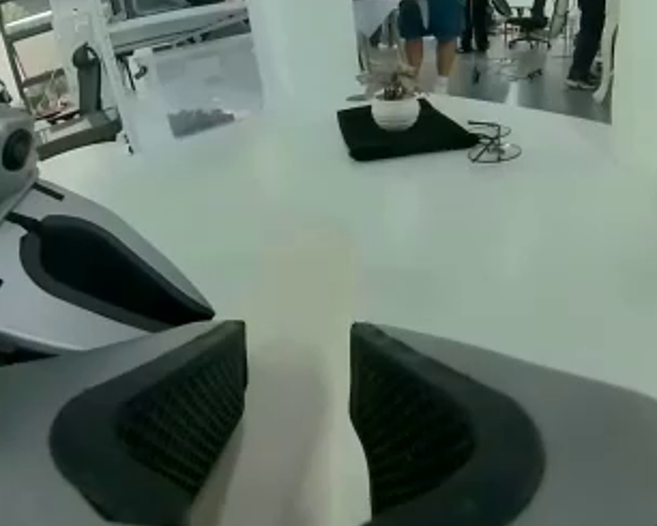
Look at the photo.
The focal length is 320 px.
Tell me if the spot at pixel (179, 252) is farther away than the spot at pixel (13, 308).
Yep
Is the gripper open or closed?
The gripper is open, with a gap between its two fingers.
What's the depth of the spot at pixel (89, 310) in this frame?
About 10.7 centimeters
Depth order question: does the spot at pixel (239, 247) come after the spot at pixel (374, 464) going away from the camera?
Yep
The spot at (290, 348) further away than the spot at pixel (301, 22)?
Nope
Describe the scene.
A robot gripper reaches over a smooth white table, with another robotic gripper visible on the left. Toward the far edge are a potted plant on a folded black item and a pair of glasses. People's legs and office chairs can be seen in the background.
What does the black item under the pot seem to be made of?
It seems to be made of fabric.
